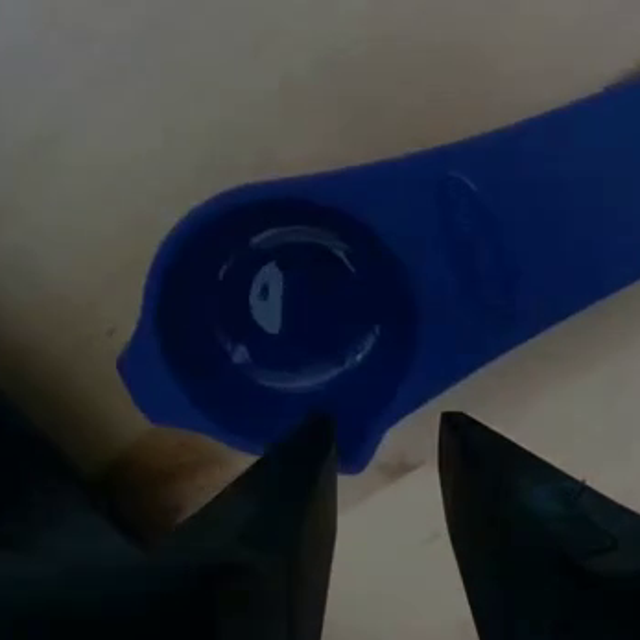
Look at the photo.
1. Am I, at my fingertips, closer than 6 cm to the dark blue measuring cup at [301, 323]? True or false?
true
